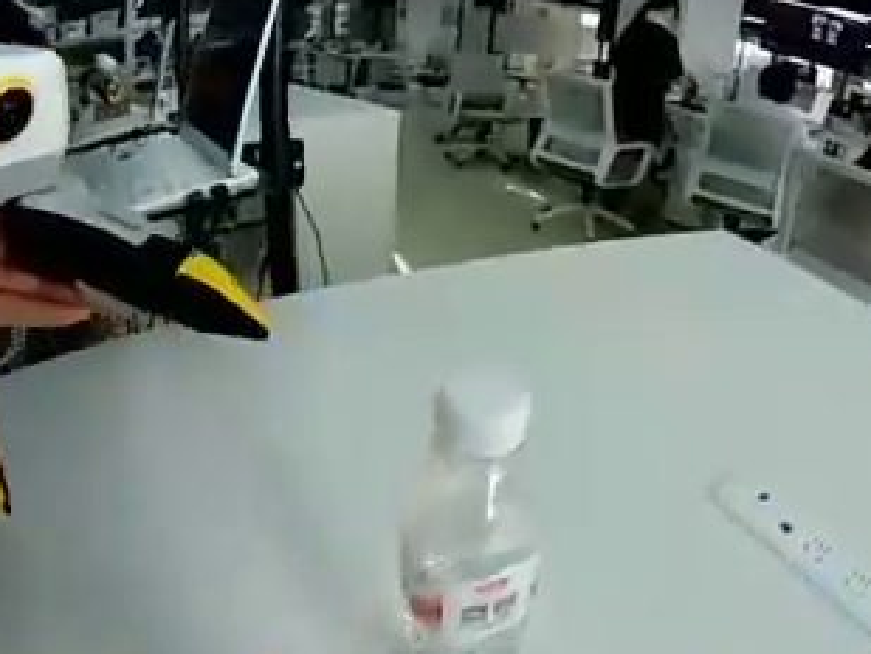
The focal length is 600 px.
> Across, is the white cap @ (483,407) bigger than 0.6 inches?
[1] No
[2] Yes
[2] Yes
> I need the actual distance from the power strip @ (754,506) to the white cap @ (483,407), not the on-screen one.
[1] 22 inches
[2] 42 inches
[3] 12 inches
[3] 12 inches
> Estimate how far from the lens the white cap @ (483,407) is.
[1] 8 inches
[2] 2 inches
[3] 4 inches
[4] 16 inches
[1] 8 inches
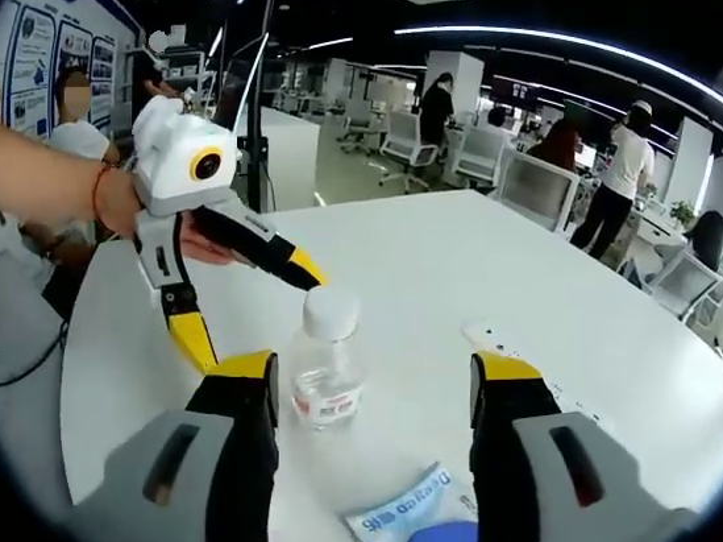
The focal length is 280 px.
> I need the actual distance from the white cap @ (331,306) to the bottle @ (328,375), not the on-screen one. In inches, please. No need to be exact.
2 inches.
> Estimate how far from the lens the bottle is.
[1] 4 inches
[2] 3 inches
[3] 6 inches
[3] 6 inches
